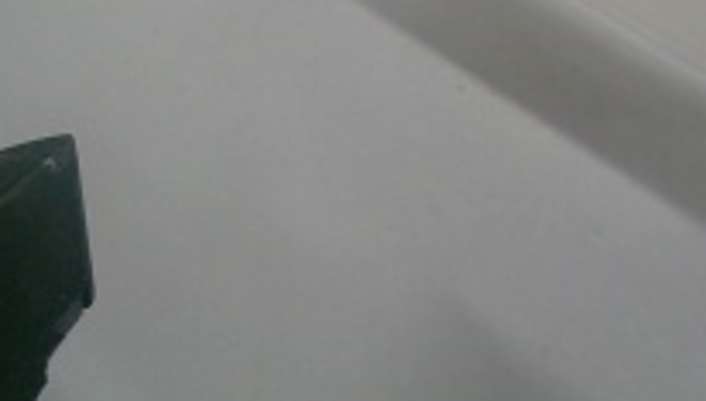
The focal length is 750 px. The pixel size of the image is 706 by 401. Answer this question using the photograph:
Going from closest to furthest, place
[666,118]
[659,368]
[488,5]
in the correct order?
[659,368] → [666,118] → [488,5]

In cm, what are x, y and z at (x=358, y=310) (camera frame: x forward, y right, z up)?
(15.6, 0.1, -2.2)

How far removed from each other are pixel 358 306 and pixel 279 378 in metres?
0.021

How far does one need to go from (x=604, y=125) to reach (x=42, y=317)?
0.444 ft

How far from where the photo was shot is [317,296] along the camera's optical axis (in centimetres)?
15.8

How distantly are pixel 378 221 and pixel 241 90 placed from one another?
0.049 meters

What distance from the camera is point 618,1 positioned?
0.180m

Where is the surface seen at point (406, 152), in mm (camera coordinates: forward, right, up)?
(173, 13, 11)

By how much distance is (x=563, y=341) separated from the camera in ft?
0.494

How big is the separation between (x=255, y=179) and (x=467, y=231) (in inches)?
1.94

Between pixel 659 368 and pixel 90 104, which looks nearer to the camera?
pixel 659 368

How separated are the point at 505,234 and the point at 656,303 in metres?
0.033

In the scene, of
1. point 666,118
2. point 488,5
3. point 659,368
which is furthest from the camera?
point 488,5

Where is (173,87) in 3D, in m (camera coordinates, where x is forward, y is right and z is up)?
(0.185, -0.044, 0.028)

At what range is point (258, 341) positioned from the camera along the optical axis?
0.154 m

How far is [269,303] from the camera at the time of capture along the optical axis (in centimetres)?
15.7

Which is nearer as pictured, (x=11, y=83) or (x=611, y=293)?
(x=611, y=293)

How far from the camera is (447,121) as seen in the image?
0.177 meters

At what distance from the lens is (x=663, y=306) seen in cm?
15.3

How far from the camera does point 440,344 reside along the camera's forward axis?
152 millimetres

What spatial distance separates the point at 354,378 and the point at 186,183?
59mm

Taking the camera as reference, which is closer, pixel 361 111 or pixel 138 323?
pixel 138 323

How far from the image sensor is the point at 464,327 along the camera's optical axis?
153 millimetres
